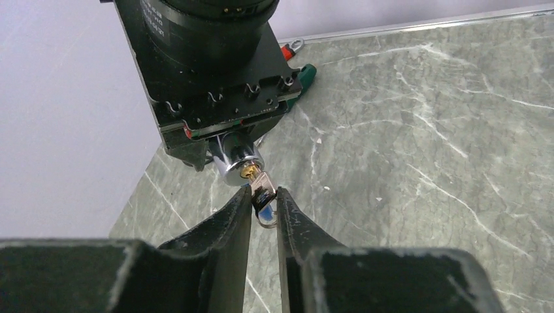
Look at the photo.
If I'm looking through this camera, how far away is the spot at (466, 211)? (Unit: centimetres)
It's about 27.2 centimetres away.
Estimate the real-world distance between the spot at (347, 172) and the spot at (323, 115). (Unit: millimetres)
Around 107 millimetres.
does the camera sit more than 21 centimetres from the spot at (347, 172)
yes
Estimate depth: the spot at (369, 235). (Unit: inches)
Somewhere near 12.1 inches.
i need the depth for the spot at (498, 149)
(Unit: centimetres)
The camera is 28.1 centimetres from the spot at (498, 149).
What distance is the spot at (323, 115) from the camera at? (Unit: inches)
The camera is 16.6 inches from the spot at (323, 115).
